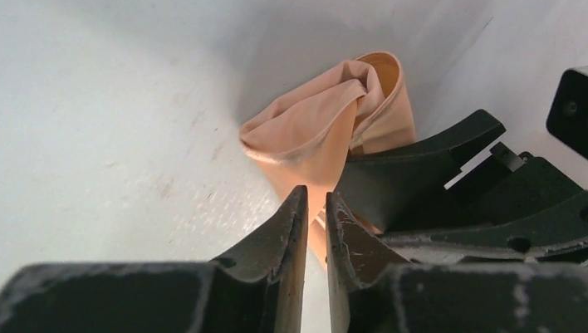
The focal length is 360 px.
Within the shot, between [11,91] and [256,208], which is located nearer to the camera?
[11,91]

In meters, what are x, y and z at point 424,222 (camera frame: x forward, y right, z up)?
(0.214, 0.080, -0.034)

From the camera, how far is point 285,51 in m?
0.17

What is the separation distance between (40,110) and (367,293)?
0.475 ft

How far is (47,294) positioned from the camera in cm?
3.4

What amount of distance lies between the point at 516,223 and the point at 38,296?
172 millimetres

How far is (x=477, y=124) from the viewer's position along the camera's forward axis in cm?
20.8

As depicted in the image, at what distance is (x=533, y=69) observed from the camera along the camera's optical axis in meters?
0.27

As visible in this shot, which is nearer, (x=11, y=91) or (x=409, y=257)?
(x=11, y=91)

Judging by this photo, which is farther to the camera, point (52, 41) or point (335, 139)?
point (335, 139)

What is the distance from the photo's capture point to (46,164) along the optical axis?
0.15 meters

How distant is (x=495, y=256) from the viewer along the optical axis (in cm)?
14.9

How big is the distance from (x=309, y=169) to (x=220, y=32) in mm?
73

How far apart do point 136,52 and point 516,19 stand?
236 mm

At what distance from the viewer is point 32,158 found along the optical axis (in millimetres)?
146

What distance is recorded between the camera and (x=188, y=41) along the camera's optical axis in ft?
0.48

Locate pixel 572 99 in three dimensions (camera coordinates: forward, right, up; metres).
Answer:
(0.182, 0.152, 0.037)

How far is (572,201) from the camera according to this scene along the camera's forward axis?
0.492 ft

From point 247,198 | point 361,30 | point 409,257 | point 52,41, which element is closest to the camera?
point 52,41

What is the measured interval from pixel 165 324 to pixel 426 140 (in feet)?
0.67

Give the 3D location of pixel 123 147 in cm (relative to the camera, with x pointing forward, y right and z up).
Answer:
(15.9, -7.3, 0.8)

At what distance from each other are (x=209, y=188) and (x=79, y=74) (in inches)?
3.11

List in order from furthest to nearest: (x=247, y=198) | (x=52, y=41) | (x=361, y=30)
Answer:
(x=247, y=198) > (x=361, y=30) > (x=52, y=41)
